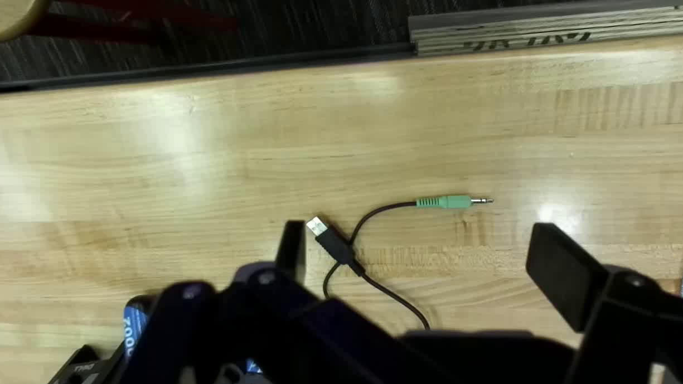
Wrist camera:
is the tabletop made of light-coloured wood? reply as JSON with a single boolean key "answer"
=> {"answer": true}
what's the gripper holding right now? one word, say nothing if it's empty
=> Nothing
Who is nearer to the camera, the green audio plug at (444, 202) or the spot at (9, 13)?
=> the green audio plug
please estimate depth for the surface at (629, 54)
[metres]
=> 0.238 meters
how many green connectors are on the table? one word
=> One
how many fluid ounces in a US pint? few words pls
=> 16 fluid ounces
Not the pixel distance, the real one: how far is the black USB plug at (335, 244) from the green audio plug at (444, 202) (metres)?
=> 0.083 meters
